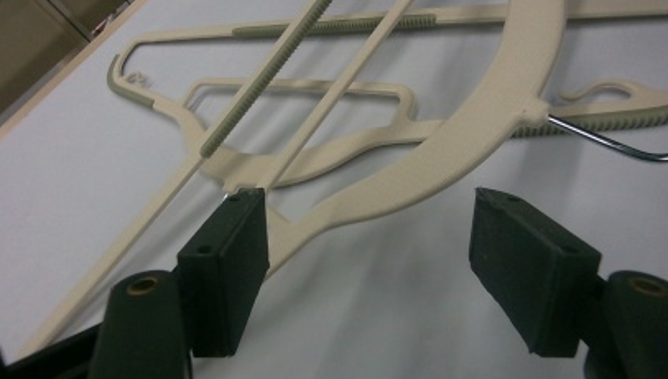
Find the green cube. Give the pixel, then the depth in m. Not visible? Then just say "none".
none
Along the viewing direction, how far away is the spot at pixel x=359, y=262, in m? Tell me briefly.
Approximately 0.14 meters.
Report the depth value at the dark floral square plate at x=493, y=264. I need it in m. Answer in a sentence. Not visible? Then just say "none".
none
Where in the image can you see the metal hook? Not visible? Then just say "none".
x=617, y=144
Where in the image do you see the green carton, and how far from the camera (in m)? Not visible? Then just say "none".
none
